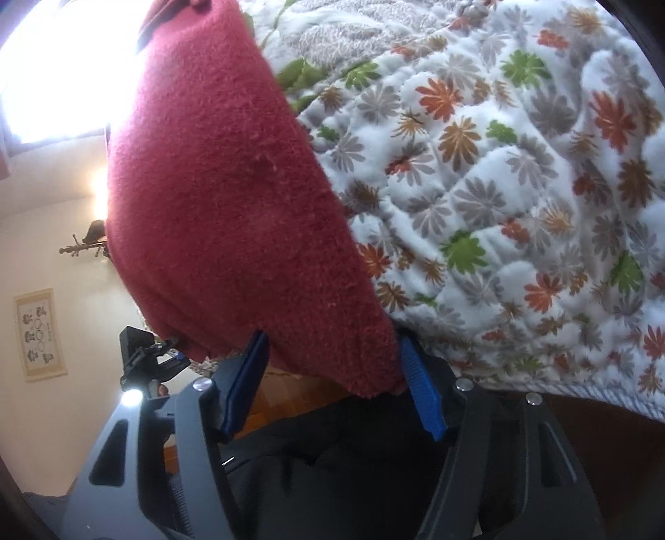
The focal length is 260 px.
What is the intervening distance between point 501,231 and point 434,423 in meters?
0.068

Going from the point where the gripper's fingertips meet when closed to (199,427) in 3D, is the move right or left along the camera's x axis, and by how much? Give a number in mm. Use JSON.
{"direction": "left", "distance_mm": 39}

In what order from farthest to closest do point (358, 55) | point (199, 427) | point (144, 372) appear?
point (144, 372), point (358, 55), point (199, 427)

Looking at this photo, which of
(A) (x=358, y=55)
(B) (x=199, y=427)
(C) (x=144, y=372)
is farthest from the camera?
(C) (x=144, y=372)

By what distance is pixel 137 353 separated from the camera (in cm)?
33.6

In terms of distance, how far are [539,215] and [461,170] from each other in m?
0.032

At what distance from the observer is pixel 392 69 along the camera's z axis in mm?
74

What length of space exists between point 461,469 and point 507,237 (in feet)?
0.241

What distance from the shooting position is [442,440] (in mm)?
61

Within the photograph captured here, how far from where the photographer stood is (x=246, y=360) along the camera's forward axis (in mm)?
95

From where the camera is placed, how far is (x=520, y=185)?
63 mm

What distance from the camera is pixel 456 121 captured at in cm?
7.1

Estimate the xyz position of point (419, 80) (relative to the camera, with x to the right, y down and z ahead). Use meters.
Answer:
(0.032, -0.072, 0.071)

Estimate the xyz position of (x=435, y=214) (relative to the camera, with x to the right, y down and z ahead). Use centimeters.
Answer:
(3.8, -2.2, 8.9)

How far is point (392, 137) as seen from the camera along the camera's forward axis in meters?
0.087

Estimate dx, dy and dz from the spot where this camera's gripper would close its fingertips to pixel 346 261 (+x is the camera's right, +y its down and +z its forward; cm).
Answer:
(0.4, -4.1, -2.9)

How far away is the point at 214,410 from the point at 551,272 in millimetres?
126

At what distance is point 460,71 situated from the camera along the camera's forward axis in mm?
61

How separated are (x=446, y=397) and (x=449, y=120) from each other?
96mm

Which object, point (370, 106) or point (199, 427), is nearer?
point (199, 427)

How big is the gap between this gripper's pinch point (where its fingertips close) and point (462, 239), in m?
0.080

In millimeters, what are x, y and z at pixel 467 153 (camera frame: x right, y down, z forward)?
(46, -41, 72)

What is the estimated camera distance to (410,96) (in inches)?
3.01

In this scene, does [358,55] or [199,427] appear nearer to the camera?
[199,427]

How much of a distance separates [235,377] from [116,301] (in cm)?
288.1

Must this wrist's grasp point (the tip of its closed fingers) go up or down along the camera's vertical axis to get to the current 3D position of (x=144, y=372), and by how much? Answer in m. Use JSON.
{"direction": "down", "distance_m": 0.146}
